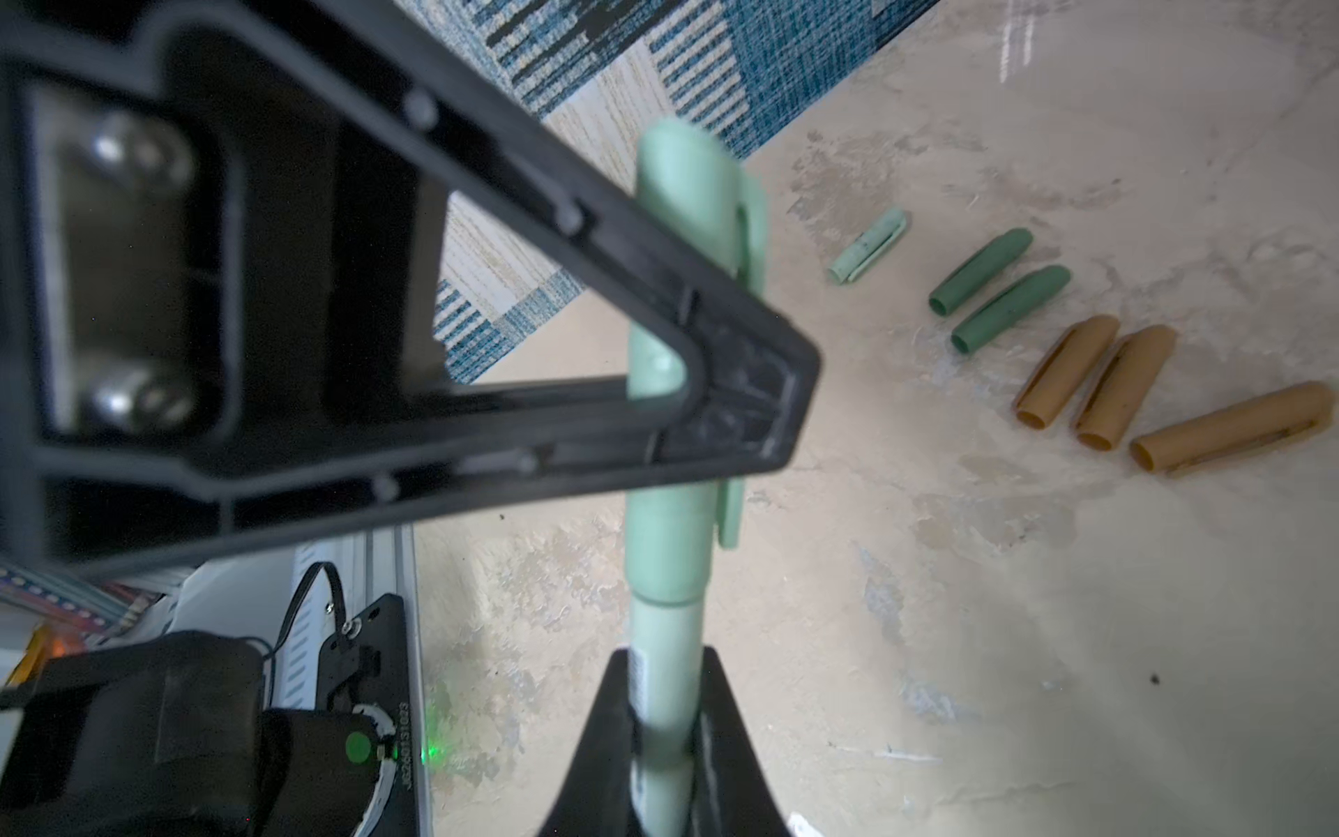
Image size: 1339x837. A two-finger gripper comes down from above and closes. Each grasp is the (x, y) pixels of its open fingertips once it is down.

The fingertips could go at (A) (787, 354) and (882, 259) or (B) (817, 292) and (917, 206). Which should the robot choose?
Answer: B

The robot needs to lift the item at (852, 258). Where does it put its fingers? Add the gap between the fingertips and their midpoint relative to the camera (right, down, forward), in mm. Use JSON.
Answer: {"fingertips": [[842, 236], [901, 271]], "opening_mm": 51, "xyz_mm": [132, -94, 298]}

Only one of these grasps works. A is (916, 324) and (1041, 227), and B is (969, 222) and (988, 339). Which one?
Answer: A

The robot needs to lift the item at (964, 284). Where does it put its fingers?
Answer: [[911, 329], [1047, 223]]

